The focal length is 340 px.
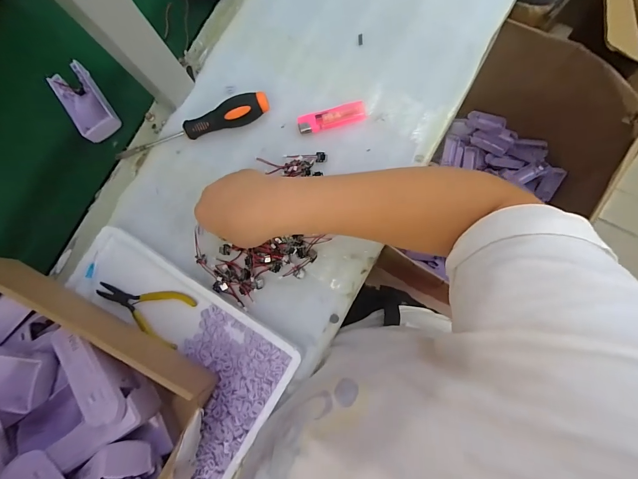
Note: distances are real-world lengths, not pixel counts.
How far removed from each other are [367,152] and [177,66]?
241 mm

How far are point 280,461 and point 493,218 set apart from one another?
235mm

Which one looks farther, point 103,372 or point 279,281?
point 279,281

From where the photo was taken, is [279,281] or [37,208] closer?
[279,281]

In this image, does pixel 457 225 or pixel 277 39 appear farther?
pixel 277 39

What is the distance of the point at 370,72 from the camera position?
1.344ft

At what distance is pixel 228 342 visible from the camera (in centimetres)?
36.7

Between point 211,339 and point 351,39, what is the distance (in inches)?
15.37

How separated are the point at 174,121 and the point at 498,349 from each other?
1.366 ft

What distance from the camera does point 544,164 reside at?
97.5cm

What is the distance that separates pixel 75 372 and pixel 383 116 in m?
0.40

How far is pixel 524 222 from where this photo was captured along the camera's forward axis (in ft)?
0.78

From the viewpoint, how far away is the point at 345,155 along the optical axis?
39.8 centimetres

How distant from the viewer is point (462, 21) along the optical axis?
0.40 meters

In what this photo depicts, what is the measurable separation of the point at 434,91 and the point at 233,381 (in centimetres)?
39.7

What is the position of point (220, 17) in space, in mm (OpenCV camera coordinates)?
(-130, -294, 447)

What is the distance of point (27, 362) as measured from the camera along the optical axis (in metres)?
0.31

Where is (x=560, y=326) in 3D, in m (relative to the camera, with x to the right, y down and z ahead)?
(0.126, 0.046, 0.176)

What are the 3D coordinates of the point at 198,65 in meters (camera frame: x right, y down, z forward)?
(-0.157, -0.225, 0.437)

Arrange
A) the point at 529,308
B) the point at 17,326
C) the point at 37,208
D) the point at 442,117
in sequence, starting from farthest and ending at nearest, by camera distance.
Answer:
the point at 37,208, the point at 442,117, the point at 17,326, the point at 529,308

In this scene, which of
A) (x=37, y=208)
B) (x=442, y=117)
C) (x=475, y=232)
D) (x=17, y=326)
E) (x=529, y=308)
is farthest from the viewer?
(x=37, y=208)

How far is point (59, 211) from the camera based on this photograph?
19.18 inches

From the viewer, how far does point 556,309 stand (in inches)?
7.21
